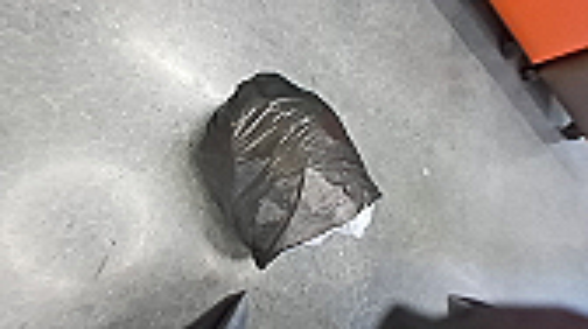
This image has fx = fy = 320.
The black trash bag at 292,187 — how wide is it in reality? 26.3 cm
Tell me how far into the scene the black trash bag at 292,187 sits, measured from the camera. 50.6 cm
